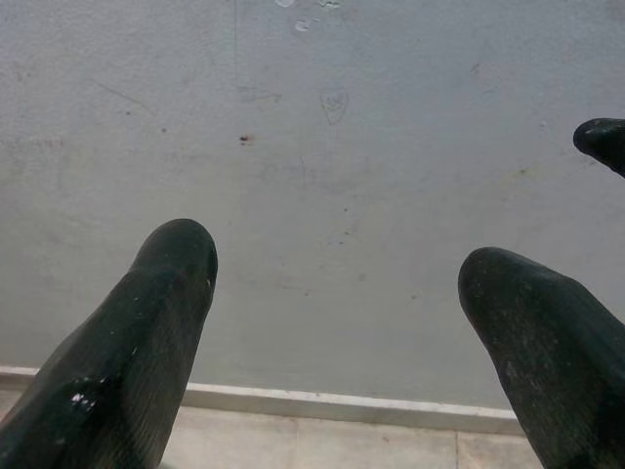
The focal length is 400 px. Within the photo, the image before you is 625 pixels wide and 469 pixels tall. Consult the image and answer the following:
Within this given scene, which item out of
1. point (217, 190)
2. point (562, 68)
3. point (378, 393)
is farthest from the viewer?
point (378, 393)

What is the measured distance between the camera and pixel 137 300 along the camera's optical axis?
0.218ft

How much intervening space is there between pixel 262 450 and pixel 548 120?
78.4cm

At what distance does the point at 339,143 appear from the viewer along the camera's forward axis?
0.458m

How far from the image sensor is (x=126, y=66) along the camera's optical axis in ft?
1.347

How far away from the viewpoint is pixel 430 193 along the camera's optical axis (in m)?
0.499

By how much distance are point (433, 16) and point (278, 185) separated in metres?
0.248

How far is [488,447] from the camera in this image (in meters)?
0.874

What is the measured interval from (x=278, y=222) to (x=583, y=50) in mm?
384

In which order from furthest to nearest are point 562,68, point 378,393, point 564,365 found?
point 378,393 → point 562,68 → point 564,365

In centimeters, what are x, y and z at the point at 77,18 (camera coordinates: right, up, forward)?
(-23.3, 21.1, 38.3)

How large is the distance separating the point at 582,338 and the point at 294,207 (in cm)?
46.3

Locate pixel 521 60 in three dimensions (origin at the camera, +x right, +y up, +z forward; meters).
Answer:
(0.207, 0.175, 0.395)

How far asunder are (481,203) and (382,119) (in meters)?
0.177

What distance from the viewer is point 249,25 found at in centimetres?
38.1

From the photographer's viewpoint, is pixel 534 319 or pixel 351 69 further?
pixel 351 69

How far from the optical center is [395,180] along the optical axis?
488mm

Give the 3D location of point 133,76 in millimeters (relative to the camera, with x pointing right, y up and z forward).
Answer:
(-194, 167, 417)

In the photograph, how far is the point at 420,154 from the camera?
46.5cm

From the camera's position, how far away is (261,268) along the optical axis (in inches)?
23.22

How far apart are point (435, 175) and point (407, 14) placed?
0.185 metres

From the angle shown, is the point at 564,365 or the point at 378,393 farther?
the point at 378,393

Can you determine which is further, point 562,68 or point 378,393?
point 378,393
